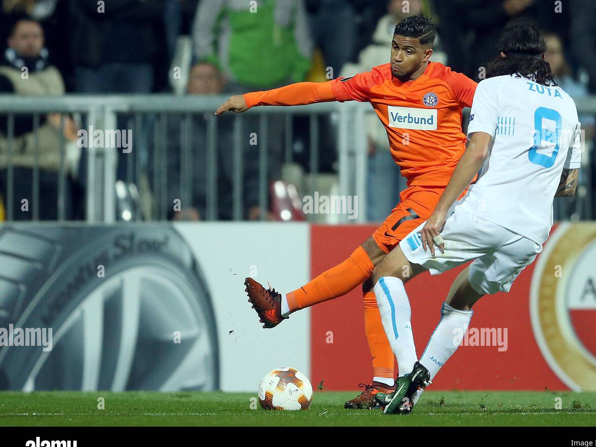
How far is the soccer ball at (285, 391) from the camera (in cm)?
700.8
